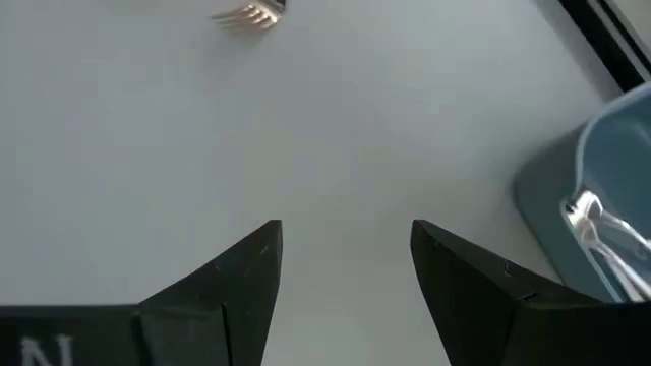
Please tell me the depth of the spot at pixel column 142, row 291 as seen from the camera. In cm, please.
20.8 cm.
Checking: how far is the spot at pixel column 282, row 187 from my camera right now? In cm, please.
22.5 cm.
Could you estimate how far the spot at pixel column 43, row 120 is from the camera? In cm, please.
22.5 cm.
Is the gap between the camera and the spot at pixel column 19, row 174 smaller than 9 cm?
No.
